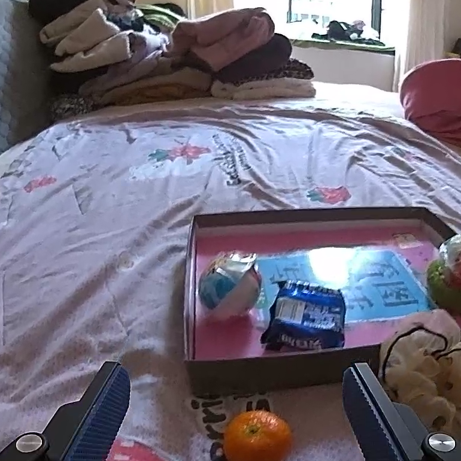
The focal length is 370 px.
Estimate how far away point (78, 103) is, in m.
1.15
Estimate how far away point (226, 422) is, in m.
0.23
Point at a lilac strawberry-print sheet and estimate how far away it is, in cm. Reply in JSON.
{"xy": [60, 275], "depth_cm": 36.4}
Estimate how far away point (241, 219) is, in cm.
42.9
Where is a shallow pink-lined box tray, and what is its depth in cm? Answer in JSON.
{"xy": [390, 229], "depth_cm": 44.1}
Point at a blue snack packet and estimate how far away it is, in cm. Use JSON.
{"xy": [306, 315], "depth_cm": 27.9}
